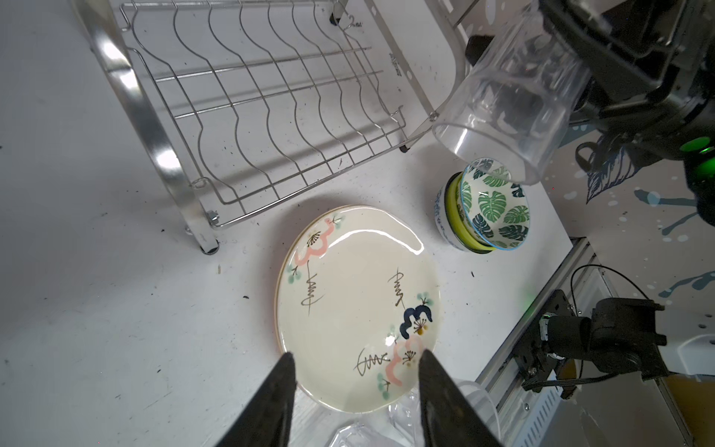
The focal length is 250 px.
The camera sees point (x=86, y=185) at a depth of 22.3 cm.
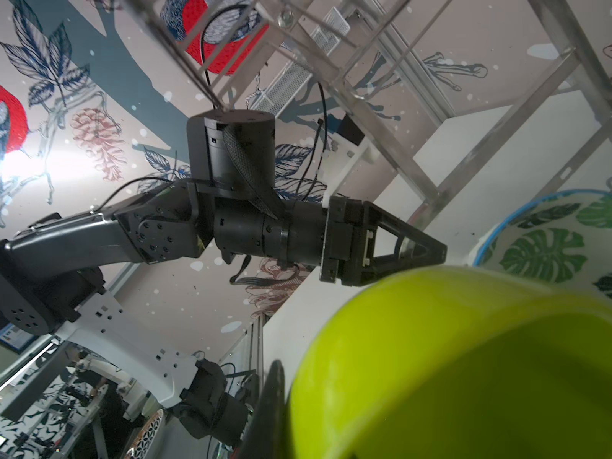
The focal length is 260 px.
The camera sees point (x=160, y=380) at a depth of 39.8 cm.
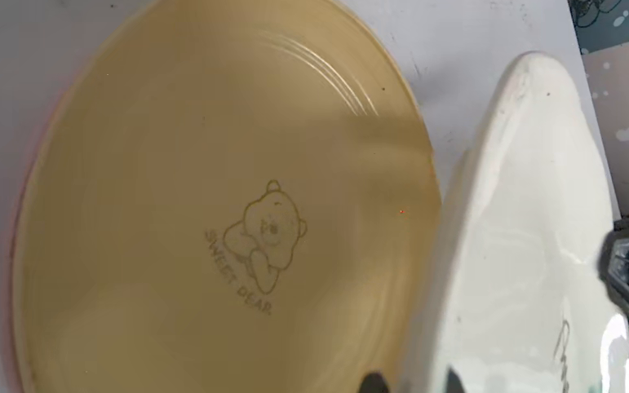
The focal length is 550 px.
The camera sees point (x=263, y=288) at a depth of 24.7 cm.
